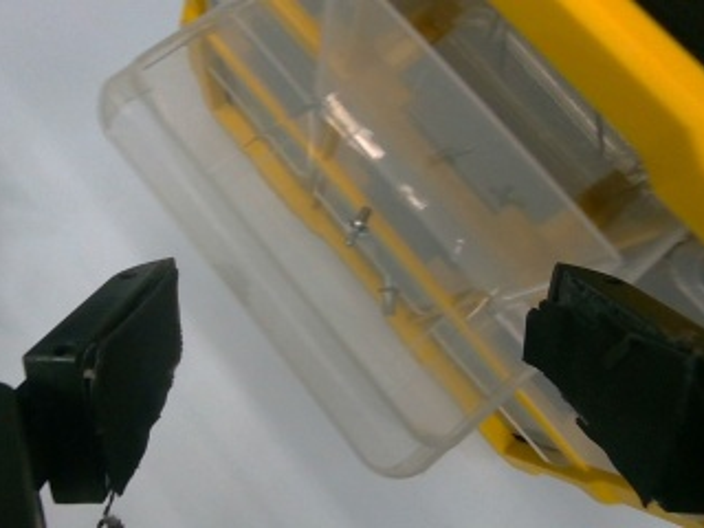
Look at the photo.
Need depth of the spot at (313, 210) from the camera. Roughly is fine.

Approximately 39 centimeters.

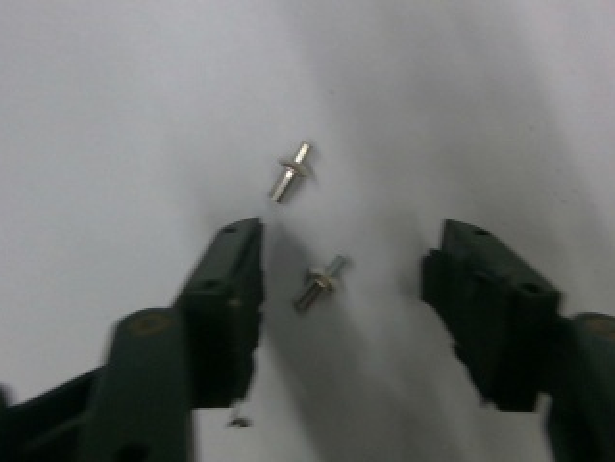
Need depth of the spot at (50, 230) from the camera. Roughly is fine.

Approximately 11 centimeters.

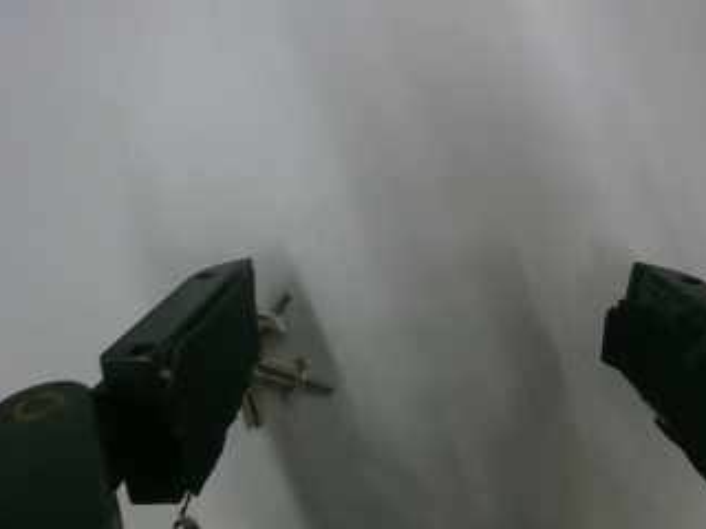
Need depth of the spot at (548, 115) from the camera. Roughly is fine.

Approximately 12 centimeters.

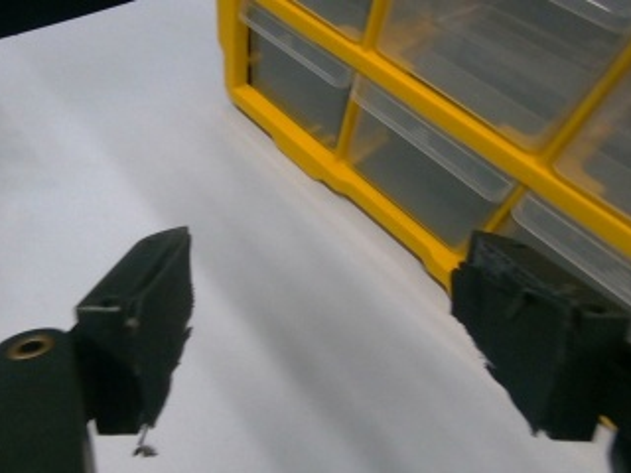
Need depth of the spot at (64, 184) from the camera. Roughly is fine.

Approximately 32 centimeters.

